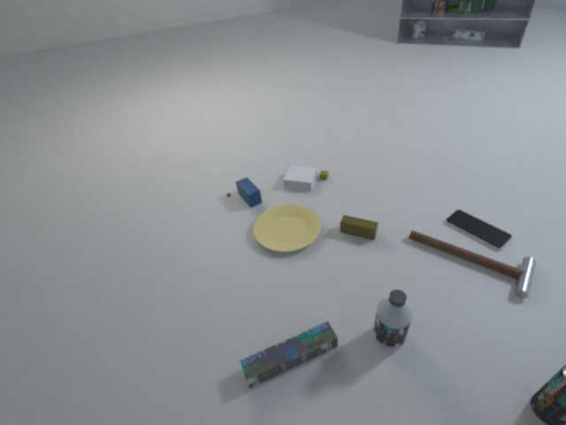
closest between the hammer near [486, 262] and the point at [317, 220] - The hammer near [486, 262].
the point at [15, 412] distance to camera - 25.7 inches.
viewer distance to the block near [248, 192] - 40.6 inches.
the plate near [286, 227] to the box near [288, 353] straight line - 15.5 inches.
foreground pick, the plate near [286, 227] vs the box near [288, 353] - The box.
